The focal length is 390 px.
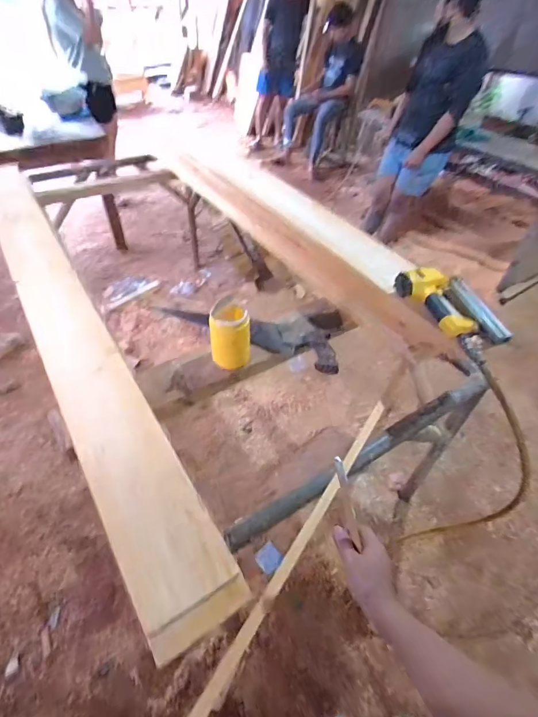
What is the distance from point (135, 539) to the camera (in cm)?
61.9

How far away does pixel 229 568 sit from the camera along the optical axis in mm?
595

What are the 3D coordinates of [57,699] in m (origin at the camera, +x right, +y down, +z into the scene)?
(-0.616, 0.996, 1.143)

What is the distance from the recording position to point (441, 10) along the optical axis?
1.804 metres

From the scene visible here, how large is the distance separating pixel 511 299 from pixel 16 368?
2.651m

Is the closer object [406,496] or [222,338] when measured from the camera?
[222,338]

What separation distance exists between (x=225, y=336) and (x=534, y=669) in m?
1.408

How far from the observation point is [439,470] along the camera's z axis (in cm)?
154.5

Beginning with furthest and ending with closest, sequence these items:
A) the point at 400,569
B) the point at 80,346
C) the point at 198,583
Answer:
the point at 400,569, the point at 80,346, the point at 198,583

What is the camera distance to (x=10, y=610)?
4.193 ft

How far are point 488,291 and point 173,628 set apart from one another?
245.6cm

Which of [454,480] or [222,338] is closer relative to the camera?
[222,338]

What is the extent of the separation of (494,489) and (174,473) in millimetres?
1600

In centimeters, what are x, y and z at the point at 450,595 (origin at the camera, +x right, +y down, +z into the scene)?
(61.0, 79.8, 131.7)

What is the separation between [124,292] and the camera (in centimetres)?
243.2

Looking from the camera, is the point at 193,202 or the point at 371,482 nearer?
the point at 371,482

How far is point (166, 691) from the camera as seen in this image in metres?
1.155

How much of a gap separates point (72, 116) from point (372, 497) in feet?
8.186

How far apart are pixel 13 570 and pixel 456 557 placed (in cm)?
152.3

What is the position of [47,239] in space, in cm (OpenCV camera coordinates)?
(-71.2, -38.1, 125.8)

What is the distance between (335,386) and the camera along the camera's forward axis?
182.6cm

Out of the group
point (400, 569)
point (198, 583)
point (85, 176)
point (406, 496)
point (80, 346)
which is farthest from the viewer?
point (85, 176)

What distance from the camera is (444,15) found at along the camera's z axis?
180.1cm
